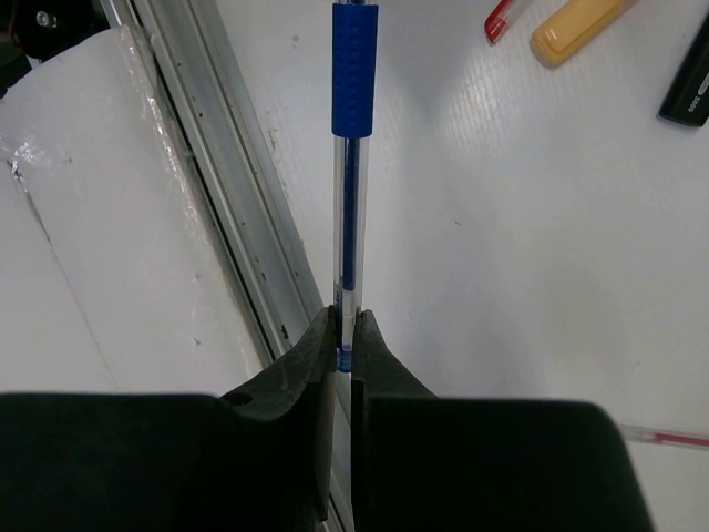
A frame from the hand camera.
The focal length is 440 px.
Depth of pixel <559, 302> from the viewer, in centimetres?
28.6cm
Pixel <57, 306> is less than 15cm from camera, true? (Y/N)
N
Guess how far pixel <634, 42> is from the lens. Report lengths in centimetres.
24.5cm
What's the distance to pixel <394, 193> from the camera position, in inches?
11.6in
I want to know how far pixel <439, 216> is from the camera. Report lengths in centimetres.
29.1cm
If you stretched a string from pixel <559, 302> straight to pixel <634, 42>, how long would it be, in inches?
6.2in
